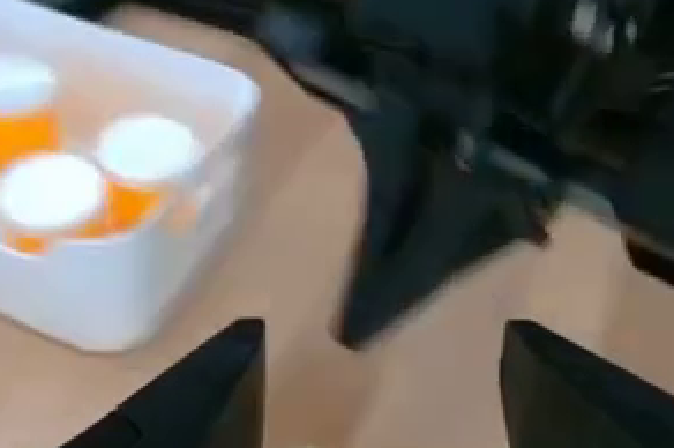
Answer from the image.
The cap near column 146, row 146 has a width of 4.5cm.
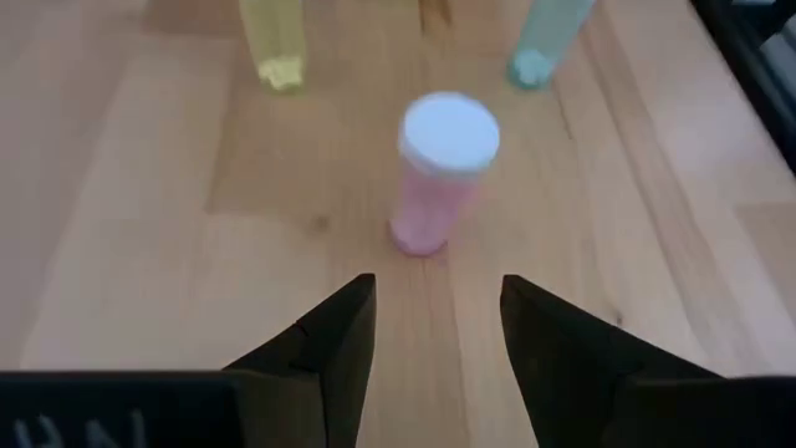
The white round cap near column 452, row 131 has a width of 2.6cm.
